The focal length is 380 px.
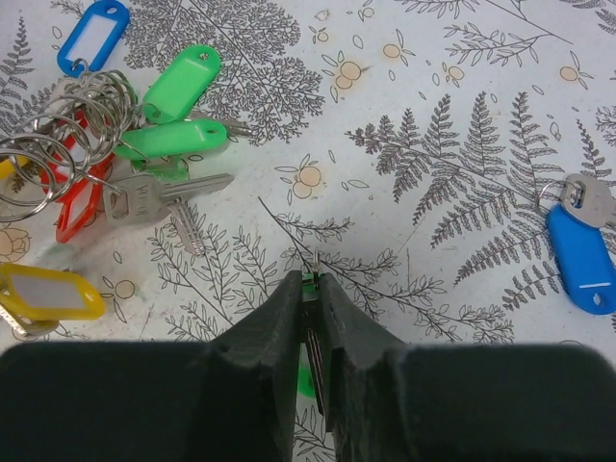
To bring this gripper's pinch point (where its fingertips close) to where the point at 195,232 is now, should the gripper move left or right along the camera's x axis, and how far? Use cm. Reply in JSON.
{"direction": "left", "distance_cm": 5.0}

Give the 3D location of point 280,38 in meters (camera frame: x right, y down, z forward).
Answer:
(-0.016, -0.101, 0.191)

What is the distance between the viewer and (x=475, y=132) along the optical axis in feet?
0.58

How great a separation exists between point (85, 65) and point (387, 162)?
0.500 ft

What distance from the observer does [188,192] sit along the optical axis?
0.548ft

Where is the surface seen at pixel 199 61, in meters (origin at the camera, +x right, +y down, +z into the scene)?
(-0.055, -0.086, 0.184)

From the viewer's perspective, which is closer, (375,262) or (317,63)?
(375,262)

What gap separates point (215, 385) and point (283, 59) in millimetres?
180

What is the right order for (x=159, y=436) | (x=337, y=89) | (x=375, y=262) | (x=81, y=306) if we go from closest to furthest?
(x=159, y=436) < (x=81, y=306) < (x=375, y=262) < (x=337, y=89)

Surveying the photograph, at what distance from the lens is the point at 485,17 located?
0.635 feet

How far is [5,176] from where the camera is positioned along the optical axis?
0.539ft

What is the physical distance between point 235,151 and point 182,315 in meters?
0.08

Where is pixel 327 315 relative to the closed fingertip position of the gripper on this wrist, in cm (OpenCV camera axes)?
(0.5, 0.5, -4.0)

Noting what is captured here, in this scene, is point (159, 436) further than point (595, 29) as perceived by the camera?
No

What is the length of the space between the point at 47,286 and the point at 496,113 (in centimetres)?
20.1

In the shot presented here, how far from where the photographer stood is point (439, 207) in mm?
167

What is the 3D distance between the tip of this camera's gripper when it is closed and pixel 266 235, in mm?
30

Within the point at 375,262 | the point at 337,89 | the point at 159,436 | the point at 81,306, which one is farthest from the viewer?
the point at 337,89

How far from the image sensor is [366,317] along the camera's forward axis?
0.10 metres

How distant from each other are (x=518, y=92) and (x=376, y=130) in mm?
73

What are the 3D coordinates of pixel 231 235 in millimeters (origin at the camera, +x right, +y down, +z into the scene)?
(-35, 0, 164)

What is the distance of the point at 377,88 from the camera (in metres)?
0.18

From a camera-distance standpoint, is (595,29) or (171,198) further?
(595,29)

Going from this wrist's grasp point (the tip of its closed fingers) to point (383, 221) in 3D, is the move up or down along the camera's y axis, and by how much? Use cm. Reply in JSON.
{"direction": "up", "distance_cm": 2.4}

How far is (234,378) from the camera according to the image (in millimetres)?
44

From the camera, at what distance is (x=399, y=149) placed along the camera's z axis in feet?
0.57

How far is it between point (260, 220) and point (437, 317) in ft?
0.28
